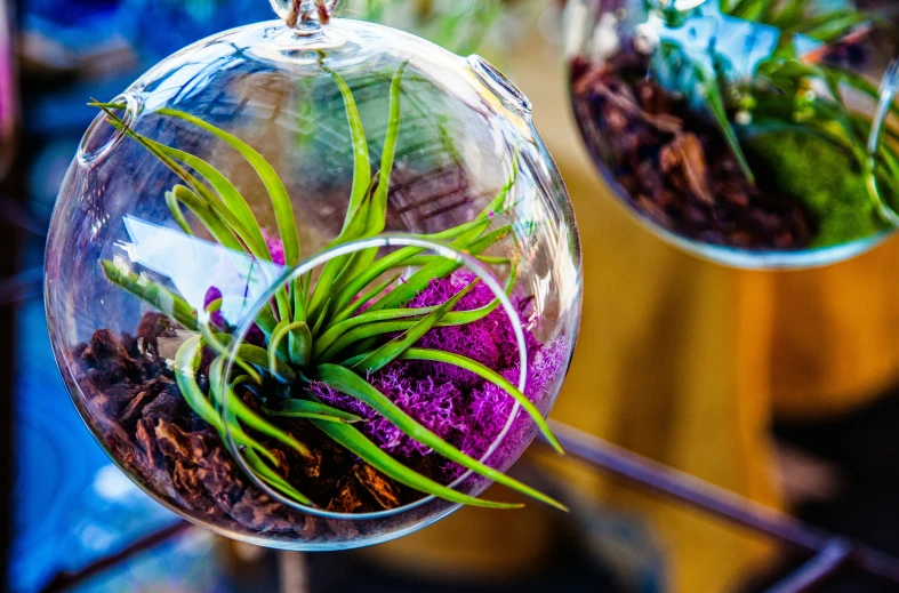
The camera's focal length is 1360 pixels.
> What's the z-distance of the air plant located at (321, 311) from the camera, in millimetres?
It's 252 millimetres away.
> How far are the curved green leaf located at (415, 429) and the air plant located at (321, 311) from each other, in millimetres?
Around 28 millimetres, point to point.
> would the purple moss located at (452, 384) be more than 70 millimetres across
no
